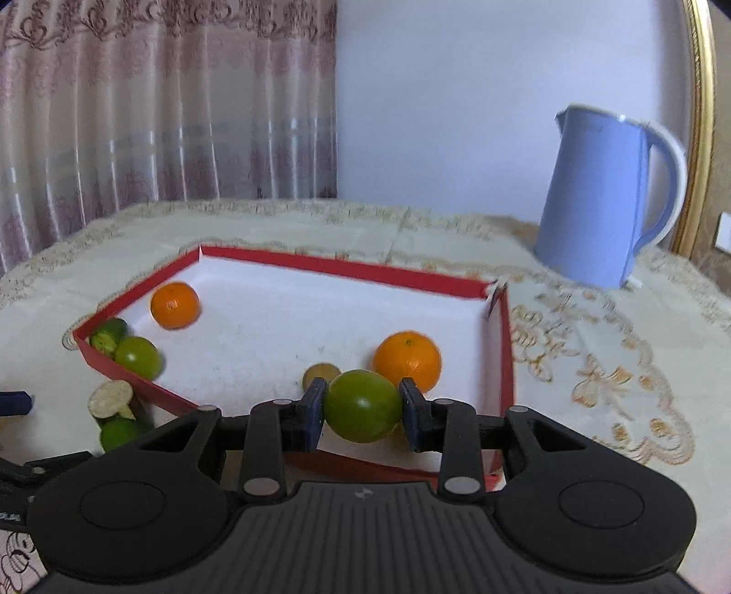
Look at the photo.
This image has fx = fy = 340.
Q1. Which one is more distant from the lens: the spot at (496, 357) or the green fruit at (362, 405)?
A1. spot at (496, 357)

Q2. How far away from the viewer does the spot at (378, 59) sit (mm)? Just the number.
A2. 996

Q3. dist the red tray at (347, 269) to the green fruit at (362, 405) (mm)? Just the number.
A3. 206

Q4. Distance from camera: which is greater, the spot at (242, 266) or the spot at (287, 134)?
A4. spot at (287, 134)

